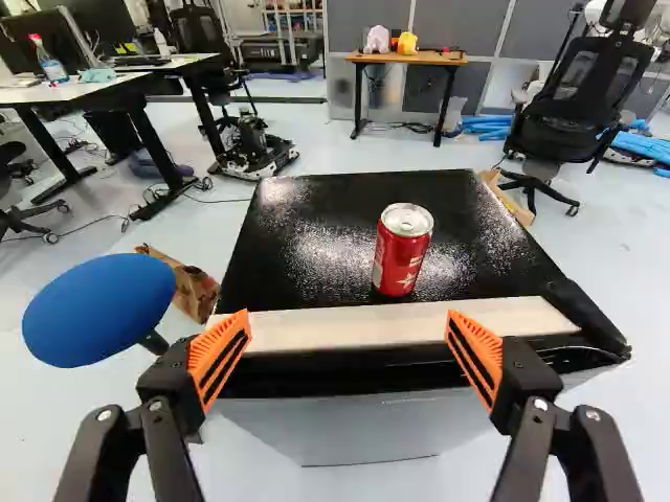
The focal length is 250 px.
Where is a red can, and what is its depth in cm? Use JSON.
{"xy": [398, 260], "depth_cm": 26.6}
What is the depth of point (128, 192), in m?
2.058
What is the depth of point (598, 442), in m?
0.088
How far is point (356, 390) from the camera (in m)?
0.266
